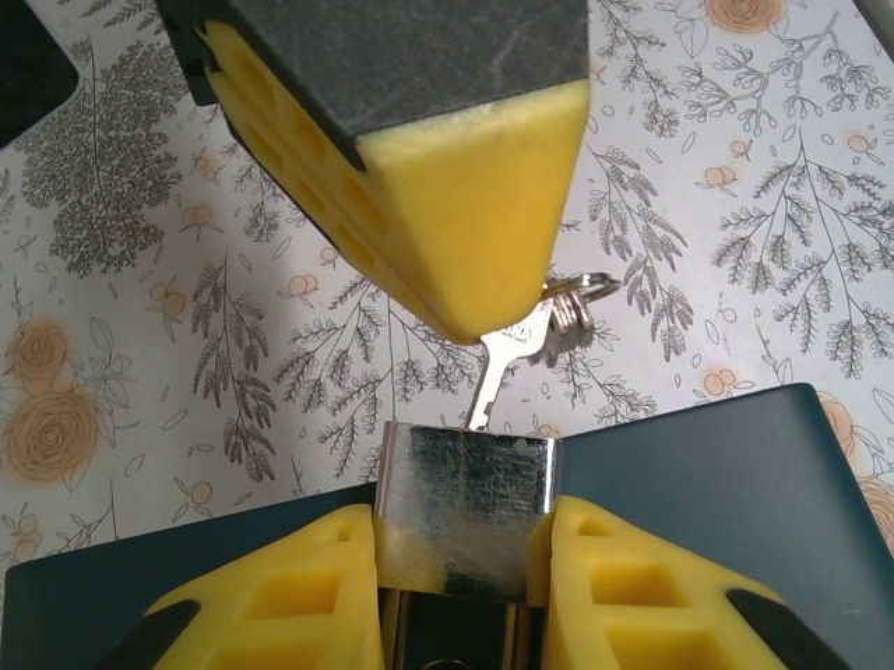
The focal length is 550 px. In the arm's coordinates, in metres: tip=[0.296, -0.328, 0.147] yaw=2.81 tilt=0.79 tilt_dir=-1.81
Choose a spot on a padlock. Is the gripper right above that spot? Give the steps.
Padlock: at (468, 496)
Going straight down, the gripper lands at: (462, 534)
Gap right in the picture ≈ 0.002 m
Gap up in the picture ≈ 0.006 m
Picture right, in the arm's axes = (cos(yaw), sin(yaw)) = (cos(2.81), sin(2.81)) = (-0.946, 0.326)
Picture up, in the arm's axes = (-sin(yaw), cos(yaw)) = (-0.326, -0.946)
Move = gap right × picture right + gap up × picture up = 0.002 × (-0.946, 0.326) + 0.006 × (-0.326, -0.946) = (-0.004, -0.005) m
Target = tip + move = (0.296, -0.328) + (-0.004, -0.005) = (0.292, -0.333) m
Distance to move = √((-0.004)² + (-0.005)²) = 0.006 m
Lined up (within 0.02 m)? 0.006 < 0.02, so yes
